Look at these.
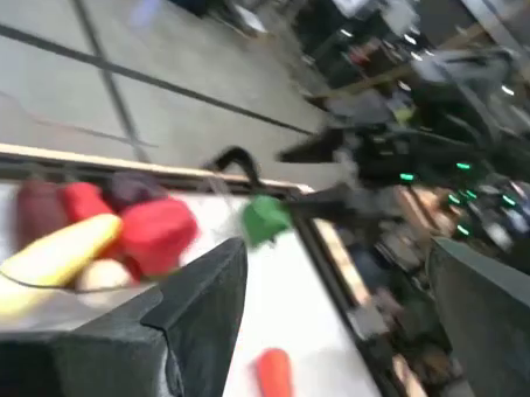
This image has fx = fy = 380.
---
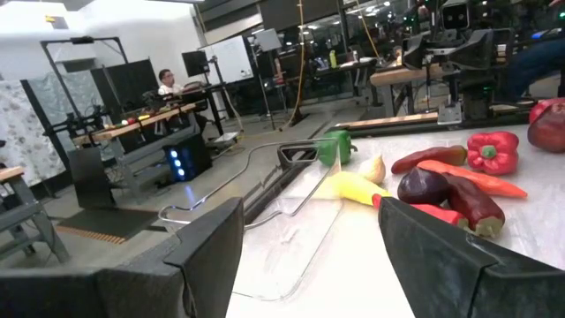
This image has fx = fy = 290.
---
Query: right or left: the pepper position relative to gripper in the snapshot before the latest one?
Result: left
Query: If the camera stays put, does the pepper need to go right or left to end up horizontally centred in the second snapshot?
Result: left
